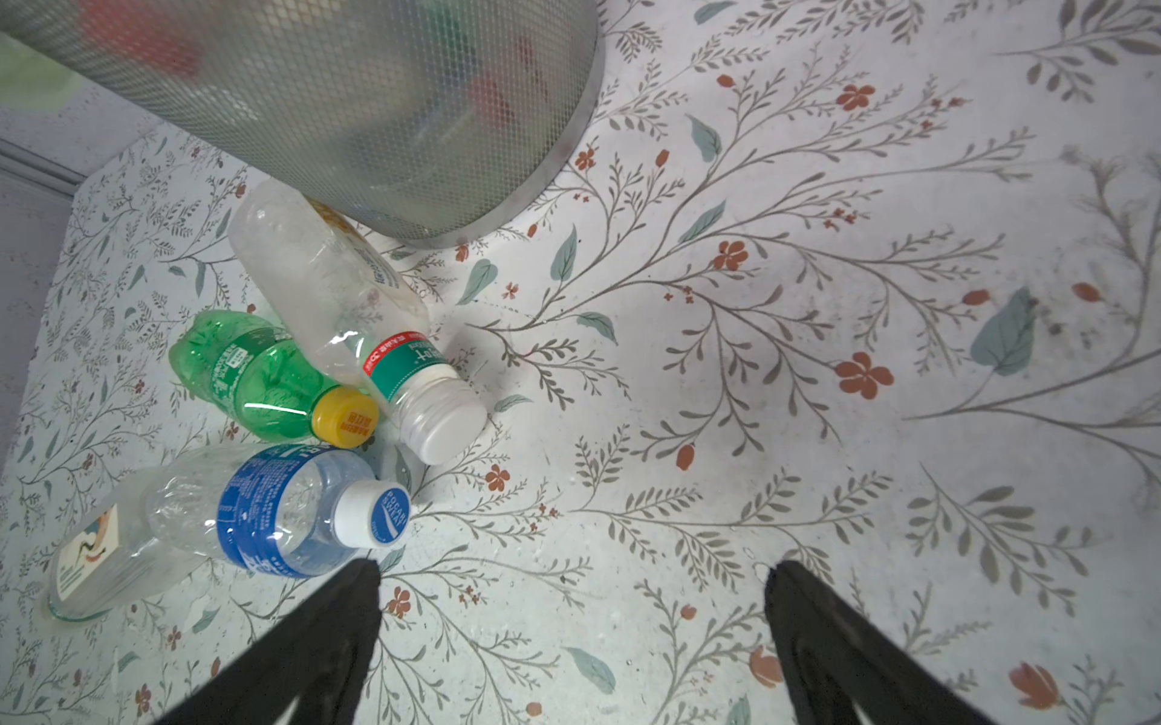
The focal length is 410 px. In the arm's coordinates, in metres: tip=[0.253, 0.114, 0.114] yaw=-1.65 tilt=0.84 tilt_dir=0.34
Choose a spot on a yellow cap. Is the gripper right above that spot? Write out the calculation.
Yellow cap: pixel (344, 421)
Where the gripper would land: (666, 532)
Error right in the image ≈ -0.165 m
Error up in the image ≈ 0.052 m
Image right, in the arm's axes = (cos(yaw), sin(yaw)) = (cos(-1.65), sin(-1.65)) = (-0.079, -0.997)
Image up, in the arm's axes = (-sin(yaw), cos(yaw)) = (0.997, -0.079)
Move = error right × image right + error up × image up = -0.165 × (-0.079, -0.997) + 0.052 × (0.997, -0.079) = (0.065, 0.160) m
Target = tip + move = (0.253, 0.114) + (0.065, 0.160) = (0.318, 0.274) m
Length of the move = √(0.065² + 0.160²) = 0.173 m
Lined up (within 0.02 m)? 0.173 ≥ 0.02, so no
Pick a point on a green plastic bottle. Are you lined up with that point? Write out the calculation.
Green plastic bottle: pixel (239, 364)
Where the gripper would land: (666, 532)
Error right in the image ≈ -0.226 m
Error up in the image ≈ 0.083 m
Image right, in the arm's axes = (cos(yaw), sin(yaw)) = (cos(-1.65), sin(-1.65)) = (-0.079, -0.997)
Image up, in the arm's axes = (-sin(yaw), cos(yaw)) = (0.997, -0.079)
Move = error right × image right + error up × image up = -0.226 × (-0.079, -0.997) + 0.083 × (0.997, -0.079) = (0.101, 0.219) m
Target = tip + move = (0.253, 0.114) + (0.101, 0.219) = (0.354, 0.333) m
Length of the move = √(0.101² + 0.219²) = 0.241 m
Lined up (within 0.02 m)? 0.241 ≥ 0.02, so no
